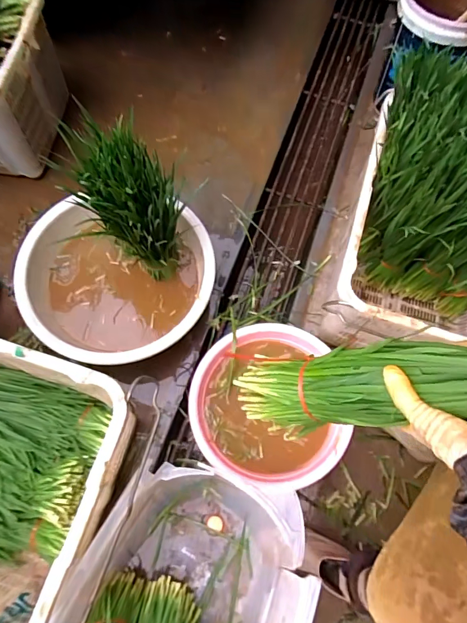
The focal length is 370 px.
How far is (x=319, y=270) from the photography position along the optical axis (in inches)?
47.48

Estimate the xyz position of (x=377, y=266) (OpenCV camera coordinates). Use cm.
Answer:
(41.0, -12.9, 107.0)

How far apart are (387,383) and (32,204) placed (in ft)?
3.914

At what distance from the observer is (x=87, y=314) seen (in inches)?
39.61

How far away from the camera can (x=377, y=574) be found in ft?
1.988

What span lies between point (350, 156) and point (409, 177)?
23.09 inches

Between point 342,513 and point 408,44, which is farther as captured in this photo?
point 408,44

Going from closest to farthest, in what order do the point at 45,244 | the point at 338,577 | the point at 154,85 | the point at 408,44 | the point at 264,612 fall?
the point at 338,577, the point at 264,612, the point at 45,244, the point at 408,44, the point at 154,85

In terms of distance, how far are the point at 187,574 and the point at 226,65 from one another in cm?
165.4

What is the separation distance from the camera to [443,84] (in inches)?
33.96

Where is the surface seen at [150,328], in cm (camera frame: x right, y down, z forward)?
(-23.3, 4.8, 105.1)

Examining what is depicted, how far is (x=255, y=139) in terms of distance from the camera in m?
1.412

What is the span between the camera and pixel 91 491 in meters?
0.643

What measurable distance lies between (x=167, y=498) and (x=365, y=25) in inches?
78.45

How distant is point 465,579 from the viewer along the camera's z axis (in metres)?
0.459

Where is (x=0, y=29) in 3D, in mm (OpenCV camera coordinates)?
(-620, -749, 997)

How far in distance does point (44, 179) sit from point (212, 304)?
680mm

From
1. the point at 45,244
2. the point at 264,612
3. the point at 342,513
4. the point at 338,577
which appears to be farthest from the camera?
the point at 45,244

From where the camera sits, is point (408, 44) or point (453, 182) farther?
point (408, 44)

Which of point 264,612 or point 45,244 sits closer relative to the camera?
point 264,612

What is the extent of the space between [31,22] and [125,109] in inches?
15.96

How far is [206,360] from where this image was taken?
0.944 metres

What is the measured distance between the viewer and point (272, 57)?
144.4cm
